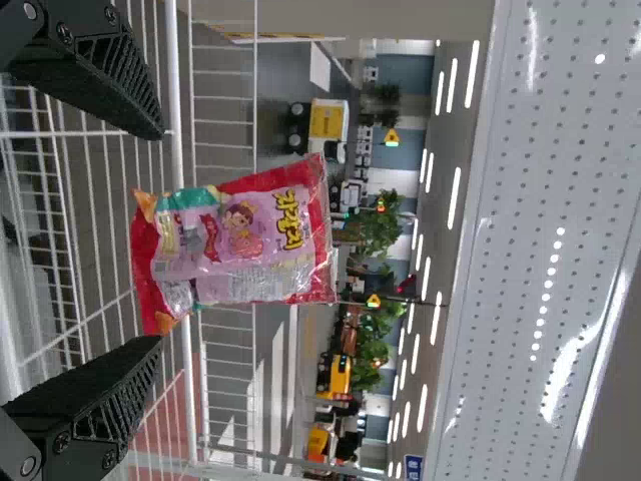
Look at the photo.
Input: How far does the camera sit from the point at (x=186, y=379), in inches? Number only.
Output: 22.2
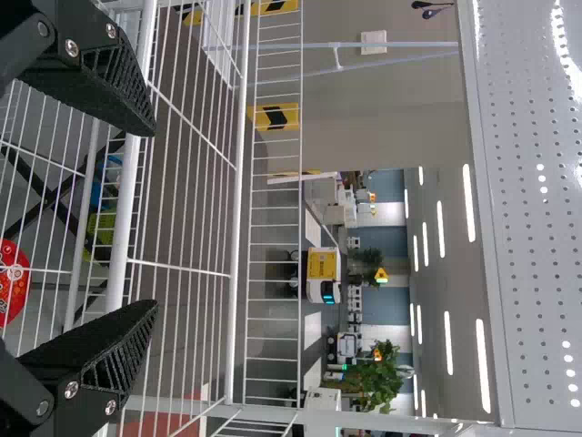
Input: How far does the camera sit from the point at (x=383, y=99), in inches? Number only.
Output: 63.5
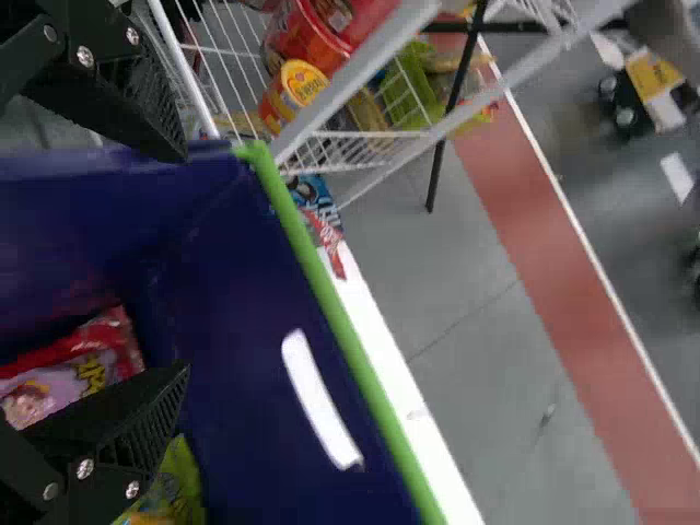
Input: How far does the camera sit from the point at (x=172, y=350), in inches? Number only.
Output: 16.7
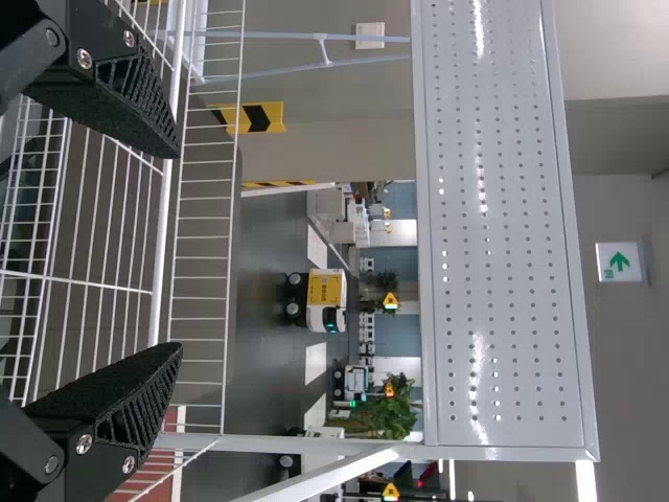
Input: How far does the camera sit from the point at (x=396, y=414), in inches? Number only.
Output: 318.8
